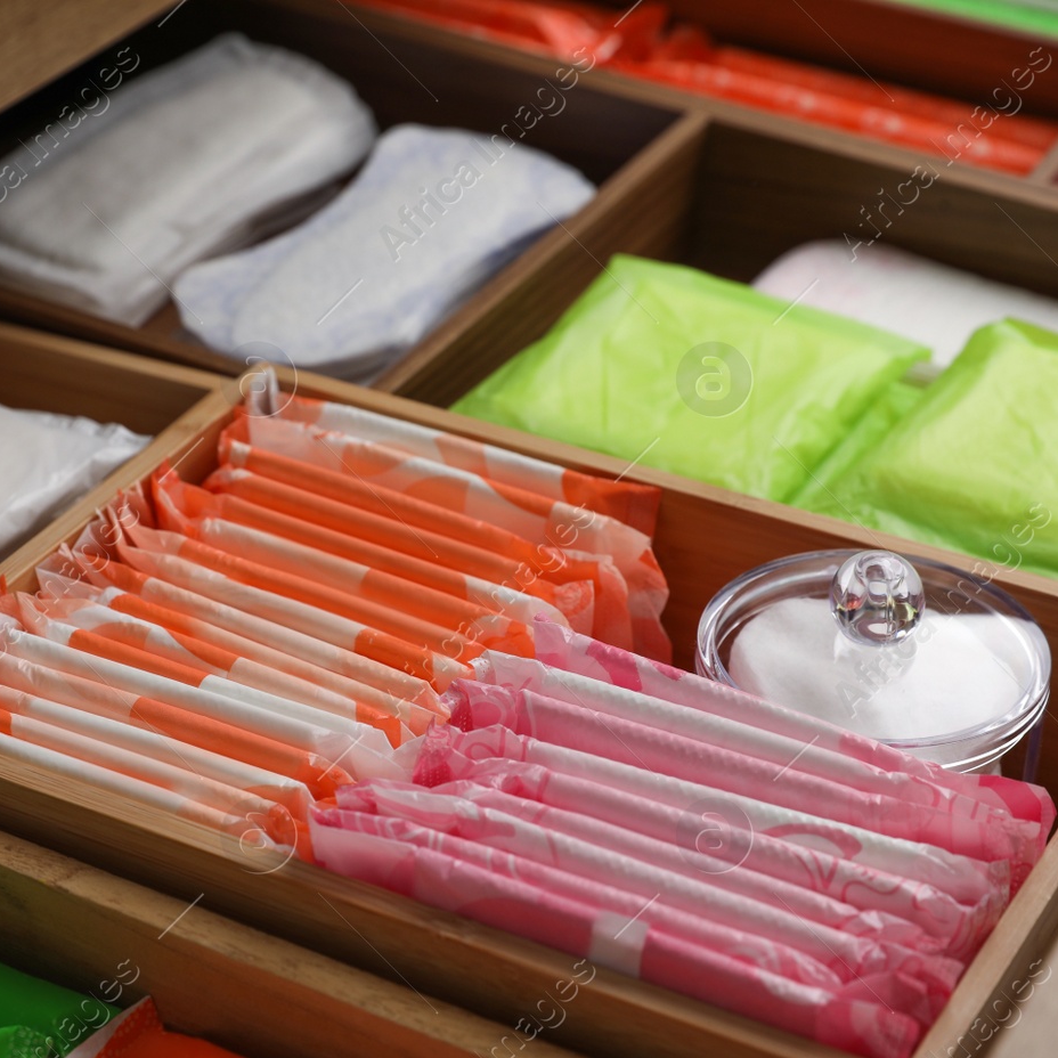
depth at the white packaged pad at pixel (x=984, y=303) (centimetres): 75.9
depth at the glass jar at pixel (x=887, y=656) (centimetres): 56.6
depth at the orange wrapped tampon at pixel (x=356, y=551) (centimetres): 60.8
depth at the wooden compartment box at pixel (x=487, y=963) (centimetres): 50.6
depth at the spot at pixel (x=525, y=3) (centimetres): 92.5
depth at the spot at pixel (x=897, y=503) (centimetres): 65.3
